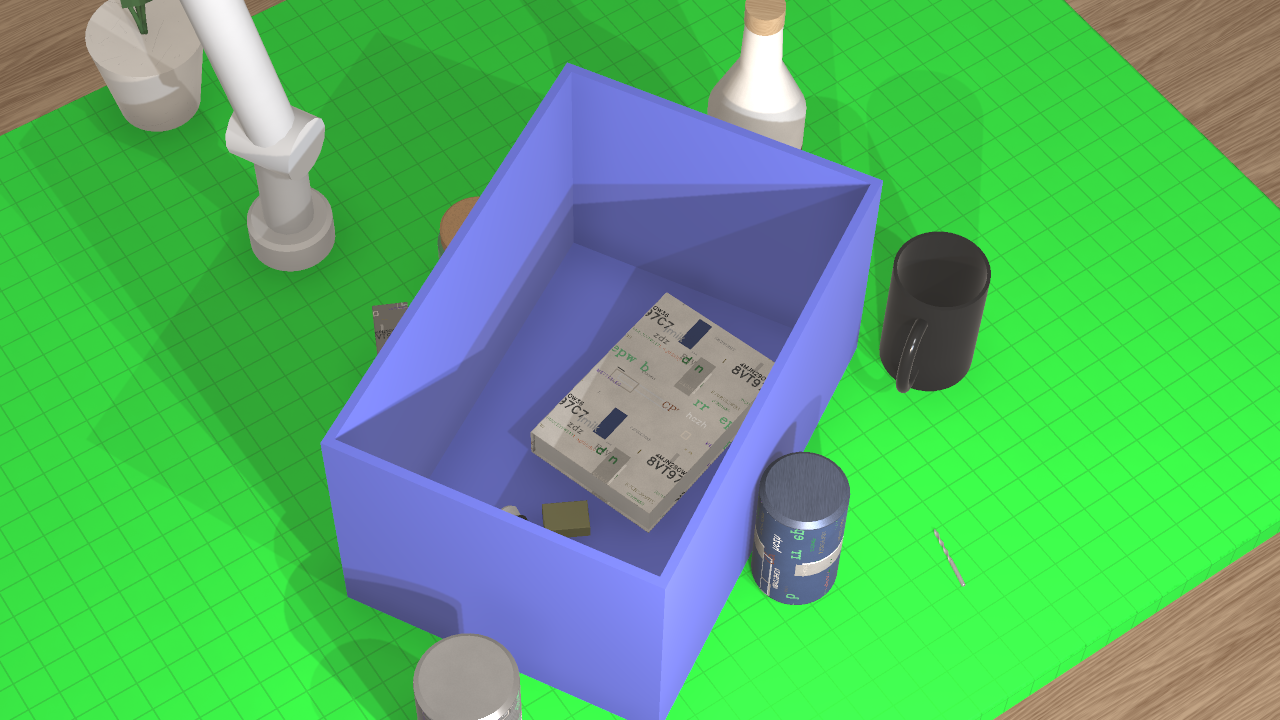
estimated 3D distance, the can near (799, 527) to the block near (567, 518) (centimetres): 21
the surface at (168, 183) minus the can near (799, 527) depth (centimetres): 32
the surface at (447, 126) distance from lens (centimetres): 211
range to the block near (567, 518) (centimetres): 187
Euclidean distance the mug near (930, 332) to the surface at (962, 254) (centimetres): 7
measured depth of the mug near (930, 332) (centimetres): 190
